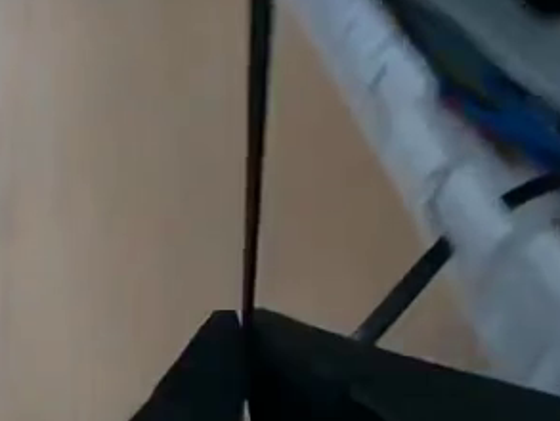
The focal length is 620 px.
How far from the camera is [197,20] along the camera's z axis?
6.71 inches

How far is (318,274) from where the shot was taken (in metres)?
0.125

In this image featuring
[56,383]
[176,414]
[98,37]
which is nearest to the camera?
[176,414]

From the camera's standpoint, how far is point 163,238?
13.8cm

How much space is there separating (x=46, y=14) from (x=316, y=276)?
0.127 m

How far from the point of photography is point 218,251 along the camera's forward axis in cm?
13.3

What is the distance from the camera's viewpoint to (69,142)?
160mm

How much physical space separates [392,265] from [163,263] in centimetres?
4.9

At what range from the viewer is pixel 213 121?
0.498 feet

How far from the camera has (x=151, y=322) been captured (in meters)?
0.129

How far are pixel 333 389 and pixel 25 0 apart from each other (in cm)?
18.0

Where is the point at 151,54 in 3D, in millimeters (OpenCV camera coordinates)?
(-35, -43, 168)

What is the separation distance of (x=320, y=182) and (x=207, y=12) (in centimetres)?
6.6

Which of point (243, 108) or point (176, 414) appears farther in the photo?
point (243, 108)

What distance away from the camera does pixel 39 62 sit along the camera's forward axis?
0.179 m

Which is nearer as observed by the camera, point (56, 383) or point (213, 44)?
point (56, 383)

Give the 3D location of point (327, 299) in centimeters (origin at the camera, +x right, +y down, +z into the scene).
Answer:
(0.9, 1.7, 12.2)
